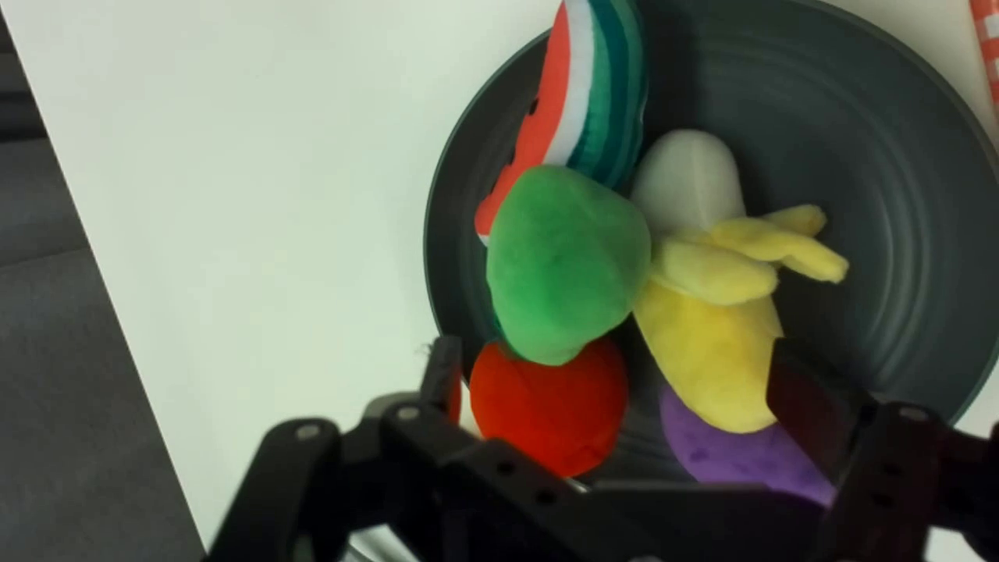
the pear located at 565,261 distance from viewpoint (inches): 7.6
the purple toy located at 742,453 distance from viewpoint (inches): 9.5
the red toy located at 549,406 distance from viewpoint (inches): 10.6
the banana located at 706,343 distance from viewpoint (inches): 8.5
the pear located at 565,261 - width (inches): 2.3
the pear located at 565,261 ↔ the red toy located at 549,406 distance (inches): 3.9
